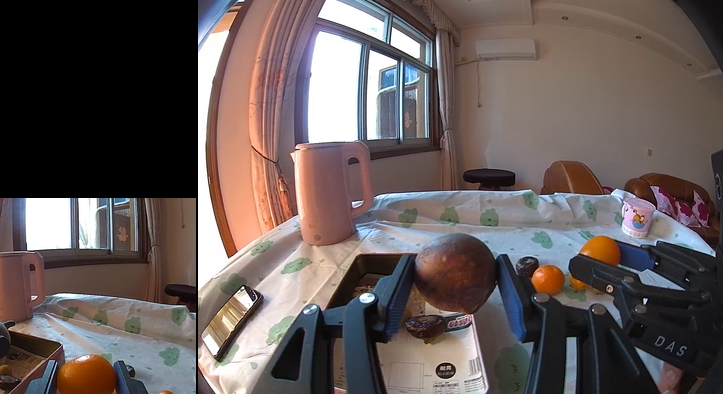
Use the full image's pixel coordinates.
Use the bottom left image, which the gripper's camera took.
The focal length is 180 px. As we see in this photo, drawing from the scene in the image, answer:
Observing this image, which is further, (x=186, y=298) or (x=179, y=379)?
(x=186, y=298)

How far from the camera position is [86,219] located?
170.5 cm

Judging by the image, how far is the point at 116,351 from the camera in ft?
1.128

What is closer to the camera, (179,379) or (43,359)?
(179,379)

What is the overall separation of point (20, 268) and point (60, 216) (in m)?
1.208

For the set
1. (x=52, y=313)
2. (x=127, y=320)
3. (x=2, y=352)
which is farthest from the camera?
(x=52, y=313)

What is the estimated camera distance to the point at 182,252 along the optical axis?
7.547 feet

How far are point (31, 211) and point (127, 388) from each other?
1.509 m

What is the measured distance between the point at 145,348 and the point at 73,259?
1.299 metres

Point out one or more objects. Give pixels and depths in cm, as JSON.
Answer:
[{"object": "tablecloth", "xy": [181, 379], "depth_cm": 24.9}, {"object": "large orange", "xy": [86, 379], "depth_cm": 9.2}]

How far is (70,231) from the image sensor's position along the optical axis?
5.171 feet

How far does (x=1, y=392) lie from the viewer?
0.683 feet

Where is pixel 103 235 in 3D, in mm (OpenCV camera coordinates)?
(71, -704, 1926)

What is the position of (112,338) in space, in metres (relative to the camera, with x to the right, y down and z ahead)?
(0.034, 0.098, 0.398)

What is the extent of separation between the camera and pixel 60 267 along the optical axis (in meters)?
1.444

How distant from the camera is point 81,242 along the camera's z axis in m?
1.694

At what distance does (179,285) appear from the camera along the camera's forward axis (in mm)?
2176

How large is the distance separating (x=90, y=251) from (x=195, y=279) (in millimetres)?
1571
